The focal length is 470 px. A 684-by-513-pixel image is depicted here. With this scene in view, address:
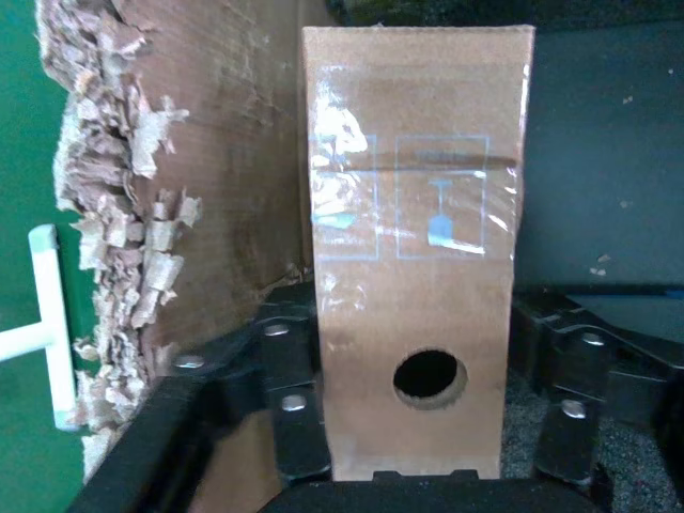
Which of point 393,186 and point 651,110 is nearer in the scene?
point 393,186

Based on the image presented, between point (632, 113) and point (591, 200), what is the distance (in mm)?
51

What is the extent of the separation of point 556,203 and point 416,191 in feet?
0.60

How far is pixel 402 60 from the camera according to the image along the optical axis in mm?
111

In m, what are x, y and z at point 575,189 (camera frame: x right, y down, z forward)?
(0.135, -0.039, 0.262)

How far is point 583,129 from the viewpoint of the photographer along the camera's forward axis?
0.837ft

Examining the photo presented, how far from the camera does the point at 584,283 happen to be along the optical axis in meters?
0.27

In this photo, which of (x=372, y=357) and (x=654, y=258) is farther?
(x=654, y=258)

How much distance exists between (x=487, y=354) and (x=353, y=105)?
0.08 meters

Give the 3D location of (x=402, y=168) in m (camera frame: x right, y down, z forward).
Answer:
(0.015, -0.022, 0.117)

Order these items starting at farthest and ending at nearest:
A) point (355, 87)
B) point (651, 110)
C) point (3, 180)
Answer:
point (3, 180)
point (651, 110)
point (355, 87)

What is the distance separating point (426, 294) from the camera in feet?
0.41

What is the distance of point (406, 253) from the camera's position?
0.12 meters

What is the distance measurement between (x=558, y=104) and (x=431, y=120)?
182 millimetres

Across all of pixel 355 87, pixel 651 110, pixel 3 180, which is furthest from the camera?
pixel 3 180

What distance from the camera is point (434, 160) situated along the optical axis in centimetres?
11.6

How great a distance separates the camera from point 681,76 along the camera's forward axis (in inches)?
9.34

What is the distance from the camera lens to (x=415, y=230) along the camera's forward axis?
121mm

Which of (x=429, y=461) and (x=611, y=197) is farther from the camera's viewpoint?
(x=611, y=197)

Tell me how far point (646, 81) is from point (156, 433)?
0.928ft

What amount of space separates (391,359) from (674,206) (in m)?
0.22

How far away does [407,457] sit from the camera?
13.5cm

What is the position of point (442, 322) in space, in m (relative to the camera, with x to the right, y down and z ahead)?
(0.028, 0.018, 0.126)
